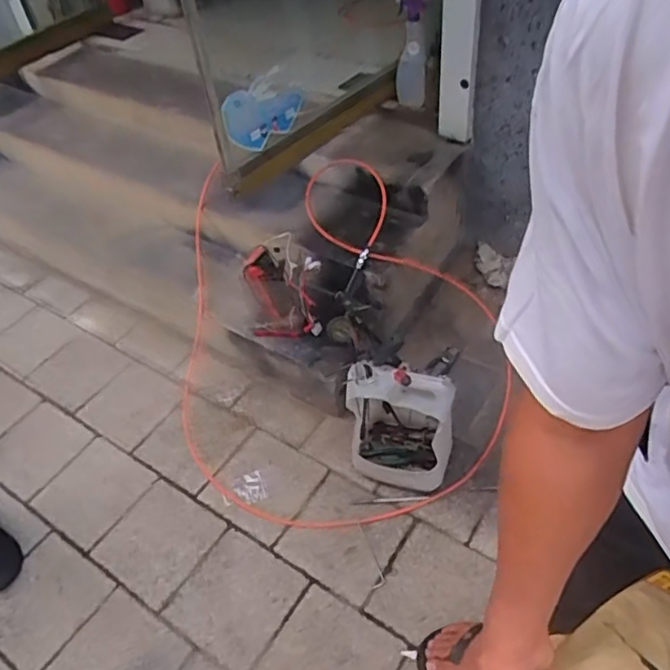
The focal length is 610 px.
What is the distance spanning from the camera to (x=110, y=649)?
1272 millimetres

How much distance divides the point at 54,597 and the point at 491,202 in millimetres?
1520

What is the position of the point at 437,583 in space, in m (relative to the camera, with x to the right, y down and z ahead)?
(0.221, 0.535, 1.308)

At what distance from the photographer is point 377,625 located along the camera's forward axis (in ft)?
4.163

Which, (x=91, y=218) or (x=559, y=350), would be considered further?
(x=91, y=218)

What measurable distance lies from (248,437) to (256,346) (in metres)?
0.260

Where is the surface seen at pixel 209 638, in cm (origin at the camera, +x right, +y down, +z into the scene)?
(-26.6, 64.1, 128.0)

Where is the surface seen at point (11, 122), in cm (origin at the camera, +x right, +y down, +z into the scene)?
(-112.8, -74.1, 211.6)

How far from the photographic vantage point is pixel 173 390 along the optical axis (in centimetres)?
170.8

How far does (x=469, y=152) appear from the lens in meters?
1.654

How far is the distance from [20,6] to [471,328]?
1958 millimetres

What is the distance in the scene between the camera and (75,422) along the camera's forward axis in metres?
1.681

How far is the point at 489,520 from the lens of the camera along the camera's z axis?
1.386 metres

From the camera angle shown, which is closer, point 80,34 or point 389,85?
point 389,85

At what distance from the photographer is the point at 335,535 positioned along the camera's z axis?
1408 millimetres

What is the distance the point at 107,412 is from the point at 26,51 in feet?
4.311

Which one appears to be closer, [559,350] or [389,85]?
[559,350]

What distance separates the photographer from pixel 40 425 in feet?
5.464

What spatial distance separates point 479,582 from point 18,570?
104.6 centimetres

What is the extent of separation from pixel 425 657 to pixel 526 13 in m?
1.440

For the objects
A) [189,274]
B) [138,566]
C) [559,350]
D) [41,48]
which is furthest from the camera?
[41,48]

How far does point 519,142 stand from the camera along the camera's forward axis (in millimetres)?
1659

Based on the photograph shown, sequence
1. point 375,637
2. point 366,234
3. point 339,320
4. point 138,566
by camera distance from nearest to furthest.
point 375,637, point 138,566, point 339,320, point 366,234
